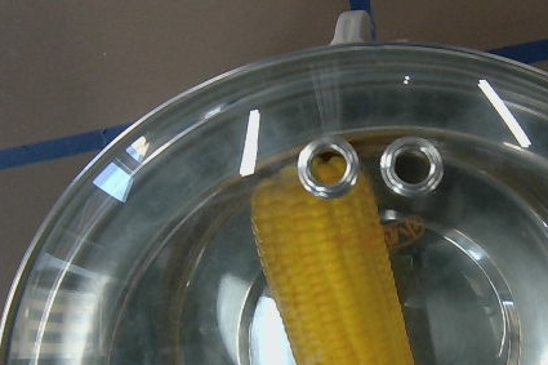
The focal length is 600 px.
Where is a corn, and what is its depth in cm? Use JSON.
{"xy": [322, 249], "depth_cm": 22.1}
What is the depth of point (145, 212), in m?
0.186
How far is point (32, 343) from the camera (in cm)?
18.3
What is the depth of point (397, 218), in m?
0.261
